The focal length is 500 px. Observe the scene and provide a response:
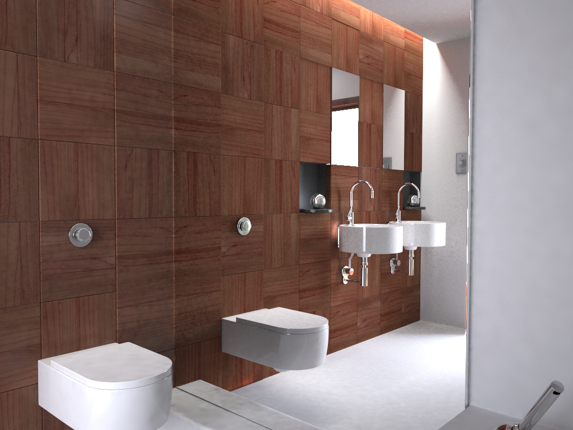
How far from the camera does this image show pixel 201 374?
2261 mm

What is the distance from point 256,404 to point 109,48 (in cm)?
161

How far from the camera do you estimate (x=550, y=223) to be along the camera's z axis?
1.28 metres

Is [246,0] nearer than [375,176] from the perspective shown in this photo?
No

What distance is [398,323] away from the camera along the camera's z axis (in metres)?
1.57

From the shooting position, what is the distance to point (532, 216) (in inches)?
51.5

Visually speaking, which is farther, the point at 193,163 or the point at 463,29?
the point at 193,163

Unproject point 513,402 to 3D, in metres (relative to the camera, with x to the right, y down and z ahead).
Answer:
(0.62, 0.51, 1.35)

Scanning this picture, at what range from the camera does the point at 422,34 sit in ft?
4.88

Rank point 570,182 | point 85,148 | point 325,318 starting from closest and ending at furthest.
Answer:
point 570,182 < point 325,318 < point 85,148

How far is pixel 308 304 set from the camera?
1816mm

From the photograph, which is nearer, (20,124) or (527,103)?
(527,103)

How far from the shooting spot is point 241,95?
2034 mm

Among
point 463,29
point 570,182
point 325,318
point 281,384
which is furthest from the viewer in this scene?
point 281,384

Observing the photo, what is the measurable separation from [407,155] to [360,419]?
0.89 m

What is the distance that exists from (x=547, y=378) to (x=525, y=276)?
27cm

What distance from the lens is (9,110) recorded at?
6.05ft

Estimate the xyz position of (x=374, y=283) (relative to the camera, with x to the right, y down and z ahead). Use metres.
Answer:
(0.29, 0.22, 1.62)

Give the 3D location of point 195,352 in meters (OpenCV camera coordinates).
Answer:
(-0.42, 0.63, 2.29)

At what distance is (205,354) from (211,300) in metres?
0.25

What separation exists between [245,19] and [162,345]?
1.51m

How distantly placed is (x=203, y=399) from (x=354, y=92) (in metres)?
1.52

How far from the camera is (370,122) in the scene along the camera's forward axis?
1619 mm
